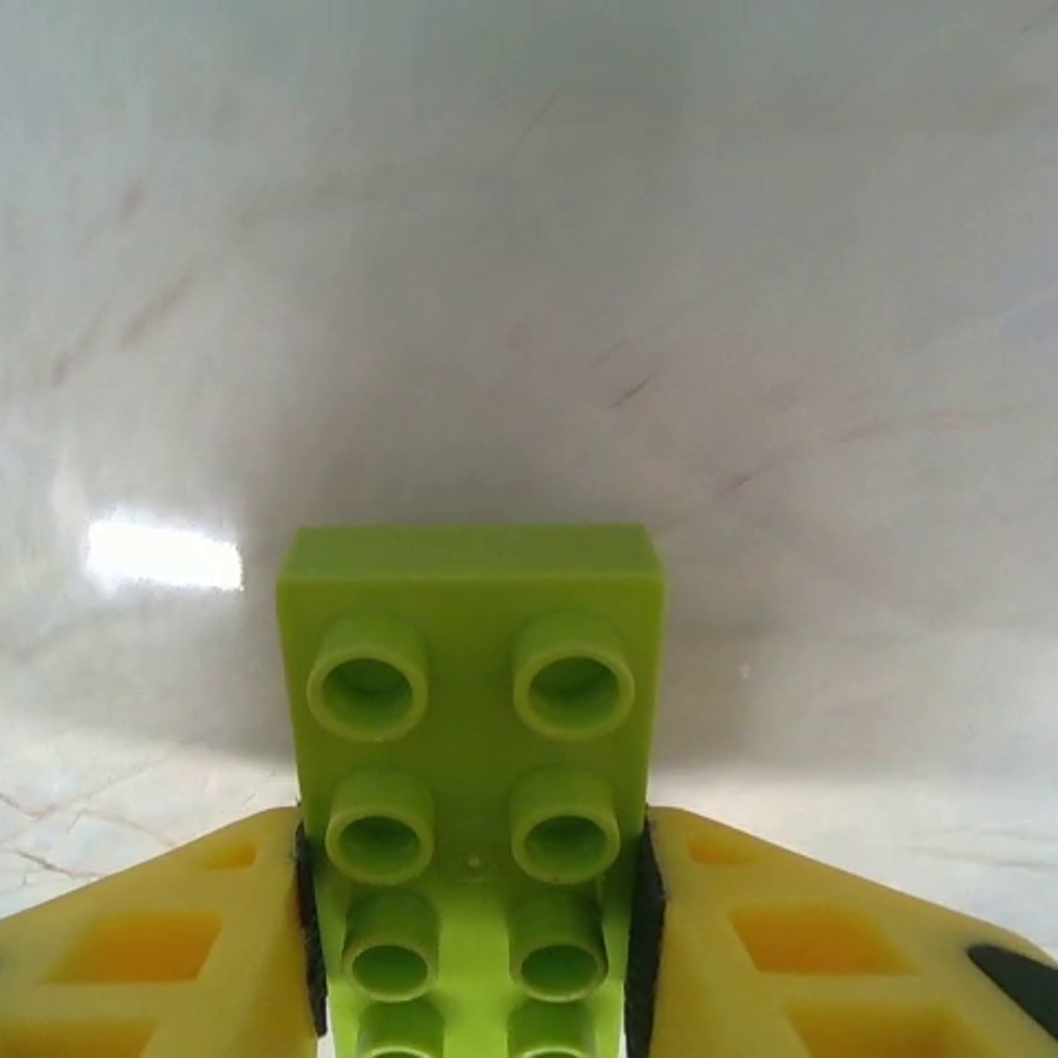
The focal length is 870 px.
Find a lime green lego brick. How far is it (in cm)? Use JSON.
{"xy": [472, 671], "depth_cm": 7.5}
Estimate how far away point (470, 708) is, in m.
0.077
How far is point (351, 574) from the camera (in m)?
0.073
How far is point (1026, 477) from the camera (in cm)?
8.7
